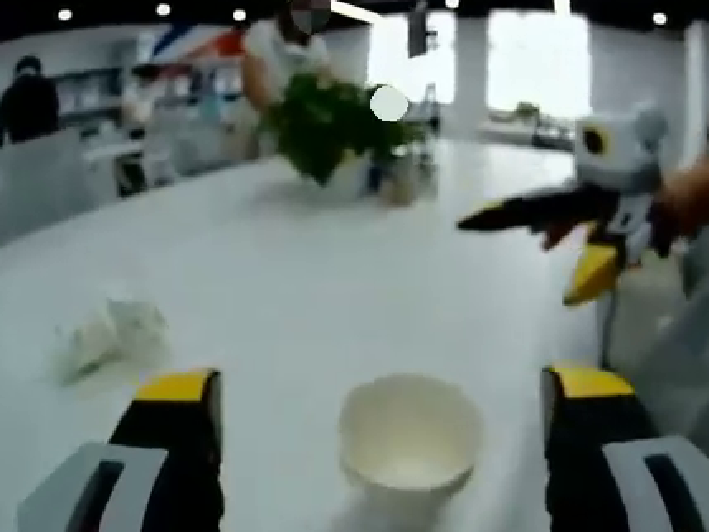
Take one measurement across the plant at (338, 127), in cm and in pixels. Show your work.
Actual span ≈ 25.7 cm
Edges: (299, 172), (373, 88)
Span in the image = √((373 − 299)² + (172 − 88)²) = 112 px
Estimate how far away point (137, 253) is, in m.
0.549
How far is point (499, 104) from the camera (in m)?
4.999
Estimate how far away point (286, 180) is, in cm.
103.4
